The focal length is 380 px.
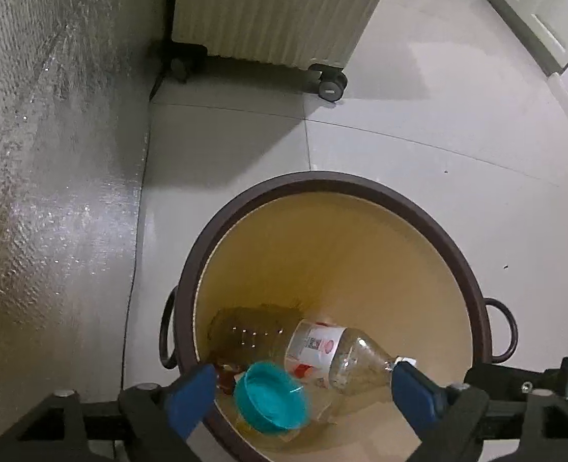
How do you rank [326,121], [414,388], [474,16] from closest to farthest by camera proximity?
1. [414,388]
2. [326,121]
3. [474,16]

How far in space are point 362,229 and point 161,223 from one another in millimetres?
313

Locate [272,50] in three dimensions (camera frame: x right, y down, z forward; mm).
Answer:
(-25, -337, 651)

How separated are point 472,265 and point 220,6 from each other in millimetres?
641

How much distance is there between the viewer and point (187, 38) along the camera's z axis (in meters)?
0.613

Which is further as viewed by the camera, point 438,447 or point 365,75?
point 365,75

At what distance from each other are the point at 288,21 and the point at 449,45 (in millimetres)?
804

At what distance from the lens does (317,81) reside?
2.542 feet

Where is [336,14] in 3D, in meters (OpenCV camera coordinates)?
(0.084, -0.381, 0.582)

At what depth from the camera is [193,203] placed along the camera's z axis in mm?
558

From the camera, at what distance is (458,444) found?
0.064m

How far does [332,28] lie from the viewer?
24.05 inches

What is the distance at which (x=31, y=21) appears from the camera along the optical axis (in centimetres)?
12.7

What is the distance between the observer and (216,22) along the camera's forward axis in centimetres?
58.8

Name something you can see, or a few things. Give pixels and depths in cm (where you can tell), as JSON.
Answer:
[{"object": "brown-rimmed bin", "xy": [452, 260], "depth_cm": 30.1}, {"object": "tiled floor", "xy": [432, 123], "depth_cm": 82.2}, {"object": "teal lid", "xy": [272, 396]}]

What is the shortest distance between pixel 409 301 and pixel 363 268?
2.29 inches

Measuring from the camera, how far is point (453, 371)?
0.279 metres

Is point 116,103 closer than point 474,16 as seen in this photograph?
Yes
